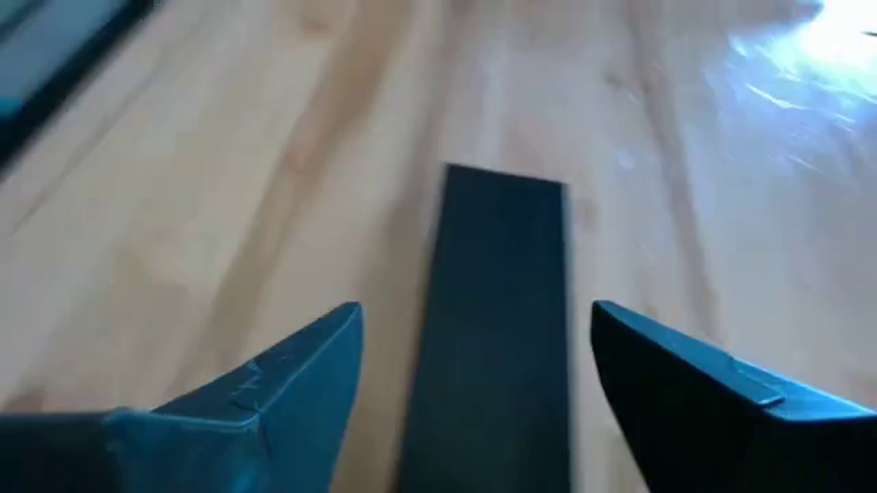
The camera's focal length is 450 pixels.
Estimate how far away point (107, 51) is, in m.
0.208
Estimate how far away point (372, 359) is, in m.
0.141
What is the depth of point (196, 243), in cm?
15.8
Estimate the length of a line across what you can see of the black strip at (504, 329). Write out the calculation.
True span ≈ 4.8 cm
Edges: (424, 329), (566, 329)
Apparent span = 566 - 424 = 142 px
